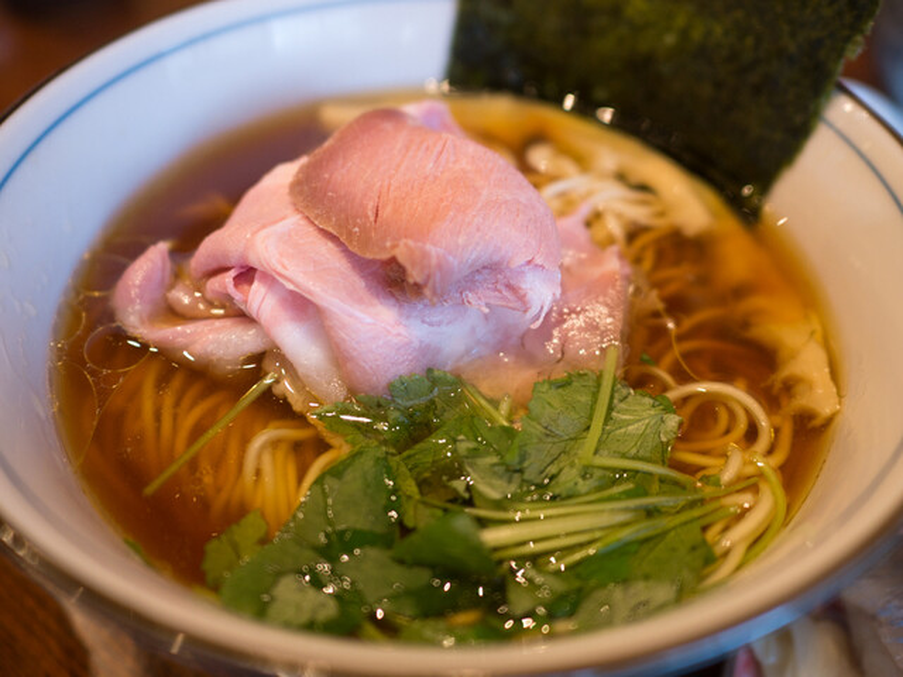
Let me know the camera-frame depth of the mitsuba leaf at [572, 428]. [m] About 0.23m
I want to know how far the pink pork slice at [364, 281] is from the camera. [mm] About 245mm
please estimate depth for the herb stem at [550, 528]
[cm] About 21cm
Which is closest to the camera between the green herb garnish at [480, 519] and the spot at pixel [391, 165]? The green herb garnish at [480, 519]
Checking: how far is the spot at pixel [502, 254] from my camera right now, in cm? About 24cm
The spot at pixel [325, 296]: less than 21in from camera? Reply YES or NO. YES
